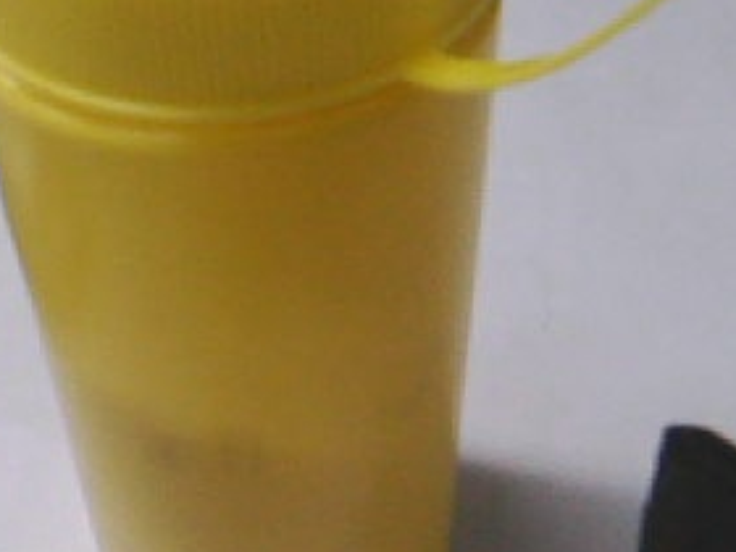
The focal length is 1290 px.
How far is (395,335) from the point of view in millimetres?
159

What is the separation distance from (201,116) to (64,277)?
0.119 ft

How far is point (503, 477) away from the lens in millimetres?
269

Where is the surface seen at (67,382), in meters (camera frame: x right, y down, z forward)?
(-0.041, 0.015, 0.173)

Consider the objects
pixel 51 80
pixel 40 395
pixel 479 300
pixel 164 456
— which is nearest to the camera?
pixel 51 80

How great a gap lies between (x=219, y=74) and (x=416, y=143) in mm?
25

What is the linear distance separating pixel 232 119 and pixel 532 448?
0.164 metres

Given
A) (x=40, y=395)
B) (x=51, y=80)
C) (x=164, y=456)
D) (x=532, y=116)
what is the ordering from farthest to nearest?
1. (x=532, y=116)
2. (x=40, y=395)
3. (x=164, y=456)
4. (x=51, y=80)

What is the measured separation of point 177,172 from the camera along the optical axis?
13.0 cm

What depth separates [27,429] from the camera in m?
0.273

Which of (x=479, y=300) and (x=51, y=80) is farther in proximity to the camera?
(x=479, y=300)

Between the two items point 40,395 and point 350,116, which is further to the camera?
point 40,395

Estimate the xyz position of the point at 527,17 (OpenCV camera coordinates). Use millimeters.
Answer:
(45, -74, 372)

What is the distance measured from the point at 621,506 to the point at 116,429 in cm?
12.7

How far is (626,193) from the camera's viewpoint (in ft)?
1.066

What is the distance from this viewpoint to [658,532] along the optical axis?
118 mm

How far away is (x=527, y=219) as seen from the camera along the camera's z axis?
31.9cm

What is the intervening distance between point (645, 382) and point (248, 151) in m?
0.176

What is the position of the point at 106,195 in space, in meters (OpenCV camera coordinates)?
(-0.028, -0.008, 0.135)

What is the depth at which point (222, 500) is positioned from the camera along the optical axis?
0.178m

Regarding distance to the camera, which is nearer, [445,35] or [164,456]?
[445,35]

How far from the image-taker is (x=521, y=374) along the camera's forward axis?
287mm

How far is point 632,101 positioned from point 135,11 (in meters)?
0.250
